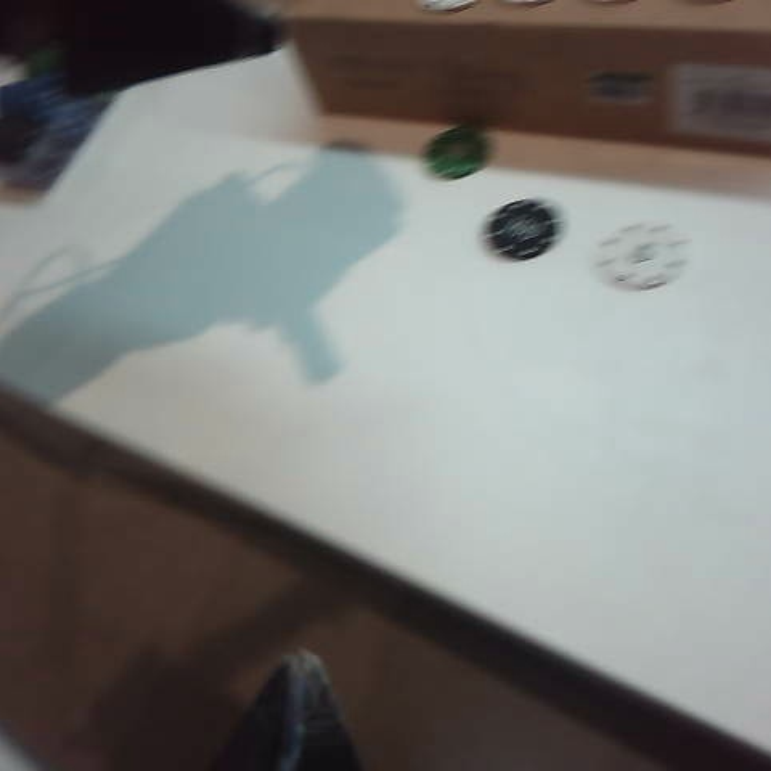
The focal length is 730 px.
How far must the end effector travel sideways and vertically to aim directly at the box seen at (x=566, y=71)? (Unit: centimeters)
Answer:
About 10.0 cm to the right and 2.4 cm up.
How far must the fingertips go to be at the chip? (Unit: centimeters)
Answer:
Looks like 36.5 cm.
